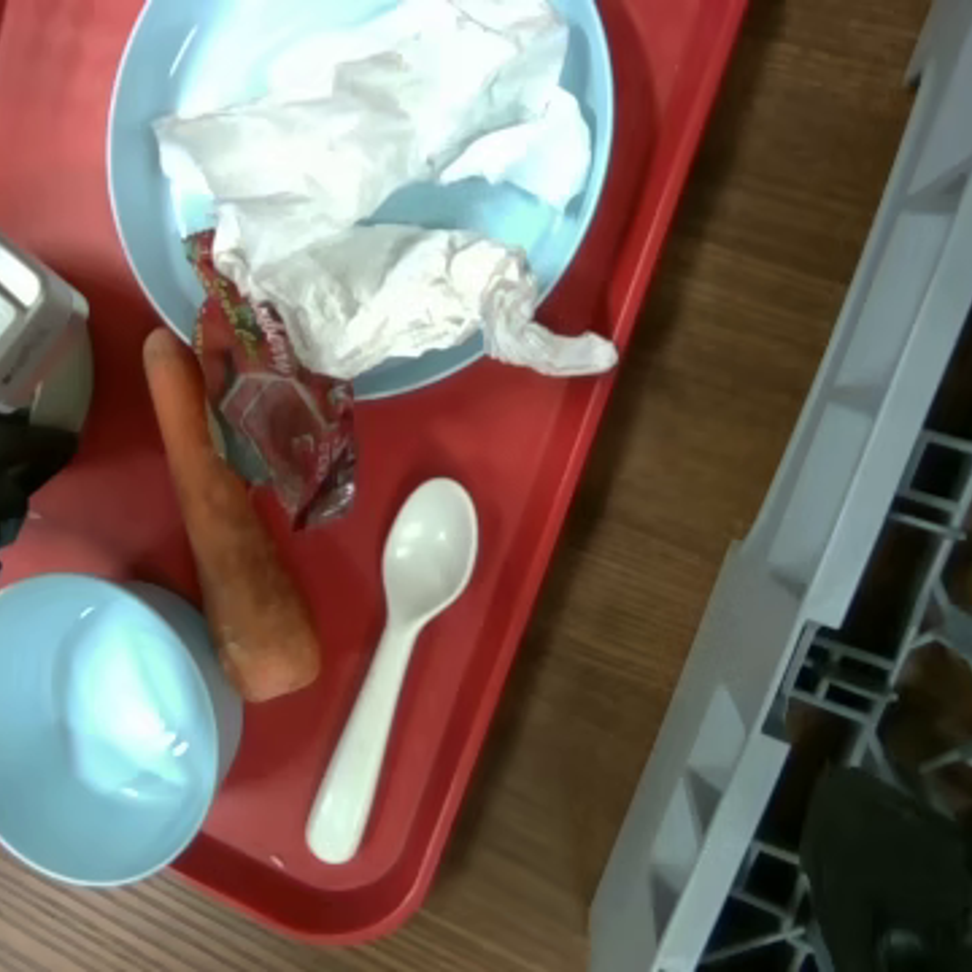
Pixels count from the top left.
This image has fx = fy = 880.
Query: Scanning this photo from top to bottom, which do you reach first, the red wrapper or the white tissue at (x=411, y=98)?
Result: the white tissue
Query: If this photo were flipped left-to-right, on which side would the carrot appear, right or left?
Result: right
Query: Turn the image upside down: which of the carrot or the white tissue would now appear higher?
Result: the carrot
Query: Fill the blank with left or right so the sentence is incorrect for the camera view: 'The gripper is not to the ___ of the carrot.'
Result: right
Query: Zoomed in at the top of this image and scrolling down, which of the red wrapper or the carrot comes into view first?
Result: the red wrapper
